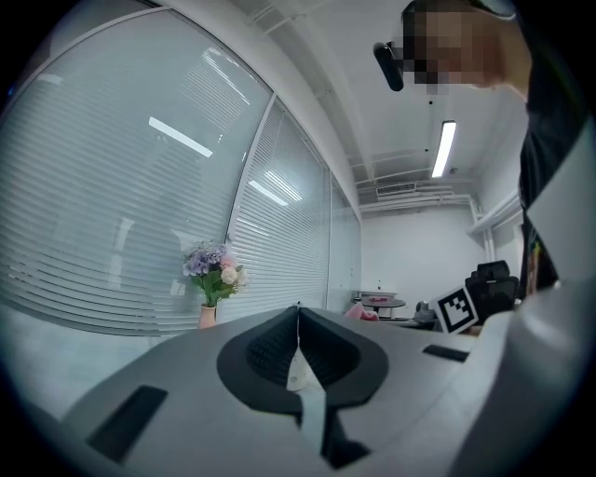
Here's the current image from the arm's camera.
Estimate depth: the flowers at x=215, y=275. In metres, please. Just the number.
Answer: 0.353
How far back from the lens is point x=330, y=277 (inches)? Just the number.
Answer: 56.9
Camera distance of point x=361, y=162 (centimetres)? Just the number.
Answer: 273.0
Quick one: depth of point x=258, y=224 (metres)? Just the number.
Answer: 0.707
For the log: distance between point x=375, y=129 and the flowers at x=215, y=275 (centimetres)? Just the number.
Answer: 302.1
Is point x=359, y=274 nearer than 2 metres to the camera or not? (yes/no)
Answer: No.
